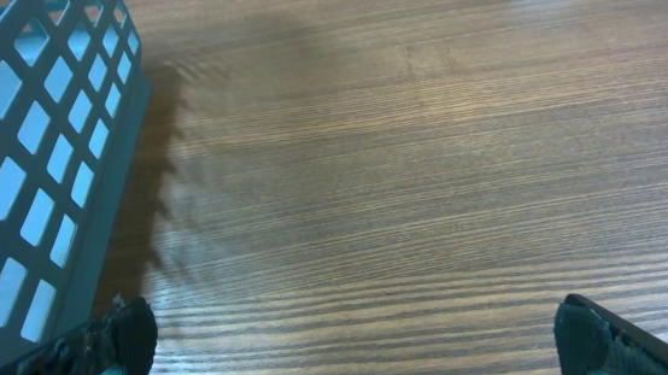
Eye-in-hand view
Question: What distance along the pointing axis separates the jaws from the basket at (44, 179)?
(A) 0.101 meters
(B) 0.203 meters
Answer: A

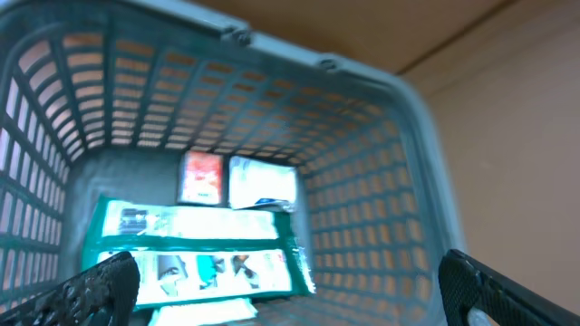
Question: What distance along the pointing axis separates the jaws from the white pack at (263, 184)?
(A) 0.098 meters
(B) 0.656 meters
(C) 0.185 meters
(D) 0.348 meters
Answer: D

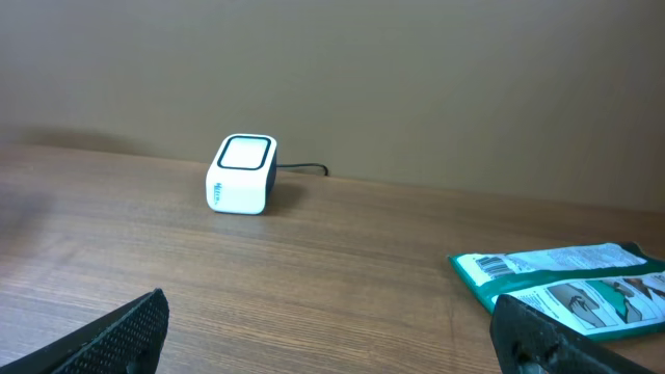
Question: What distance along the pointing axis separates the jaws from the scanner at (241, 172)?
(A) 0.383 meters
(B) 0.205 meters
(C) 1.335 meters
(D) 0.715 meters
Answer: A

